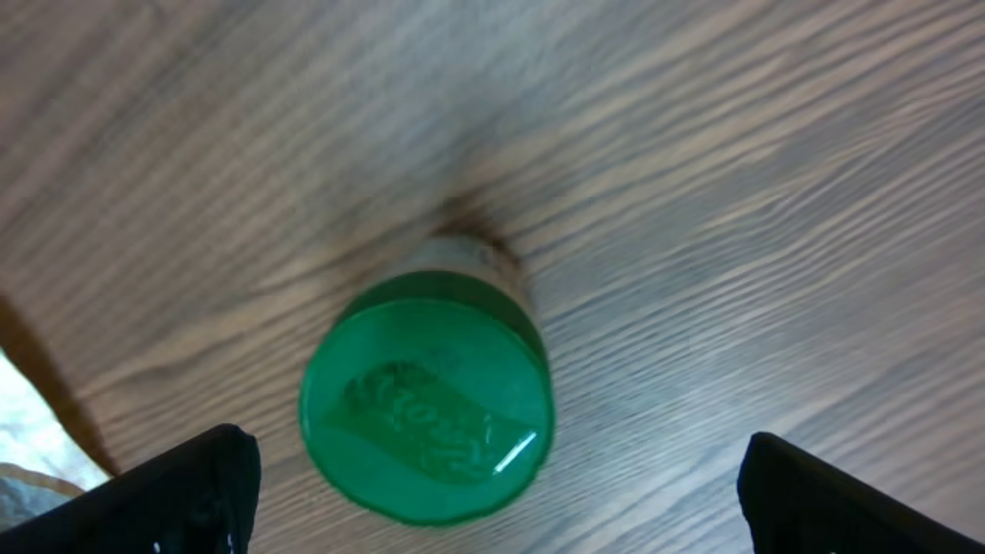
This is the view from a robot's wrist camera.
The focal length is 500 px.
Is the arm lined up on the green lid at (427, 396), give or take 3 cm? Write 1 for yes and 0 for no.
Answer:
1
